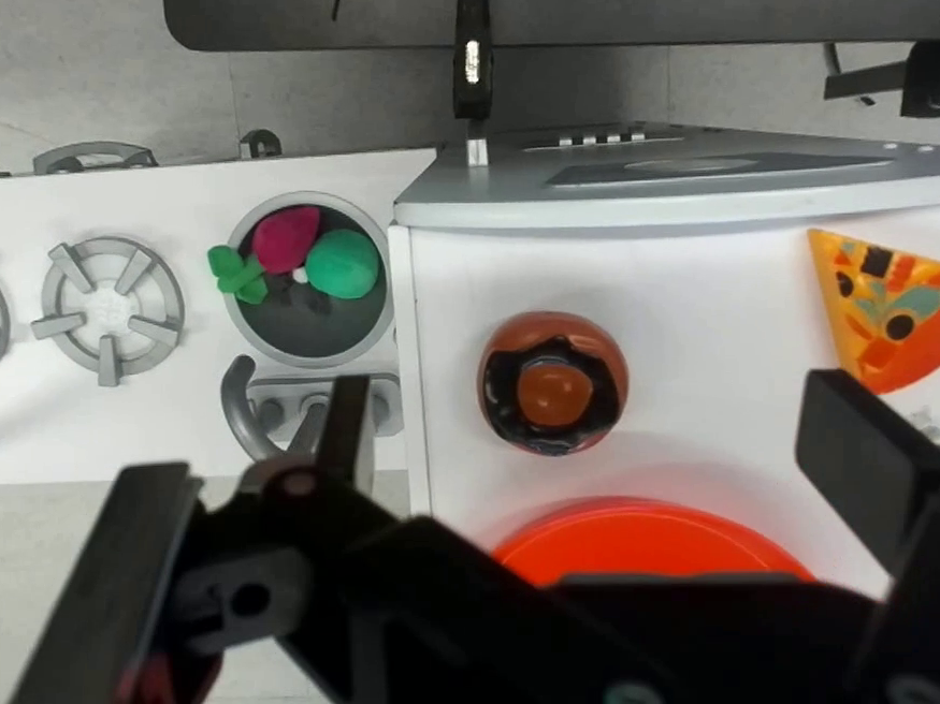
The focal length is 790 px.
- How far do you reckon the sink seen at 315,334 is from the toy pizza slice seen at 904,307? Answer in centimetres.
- 54.8 centimetres
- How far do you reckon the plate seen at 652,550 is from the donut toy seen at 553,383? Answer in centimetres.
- 9.4 centimetres
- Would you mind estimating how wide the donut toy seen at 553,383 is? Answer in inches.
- 2.3 inches
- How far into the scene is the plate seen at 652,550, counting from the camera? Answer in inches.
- 13.4 inches
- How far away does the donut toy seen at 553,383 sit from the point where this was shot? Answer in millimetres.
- 308 millimetres
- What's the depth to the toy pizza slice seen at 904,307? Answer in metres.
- 0.299 metres
